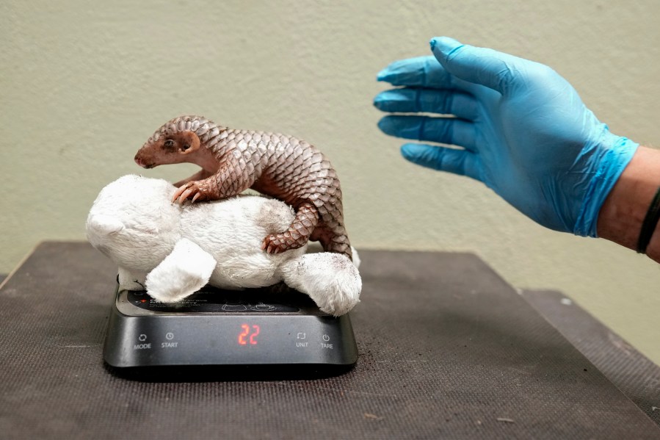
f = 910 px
<question>Please estimate the real-world length of the white plush toy @ (210, 246), taking its longest visible dimension.</question>
<answer>16.6 cm</answer>
<question>camera to the white plush toy @ (210, 246) distance pls</question>
<answer>54.0 cm</answer>
<question>For a two-finger grasp, how wide is the blue nitrile glove @ (506, 131)?</question>
<answer>9.0 cm</answer>
<question>What's the depth to the blue nitrile glove @ (506, 131)?</question>
<answer>63.8 cm</answer>
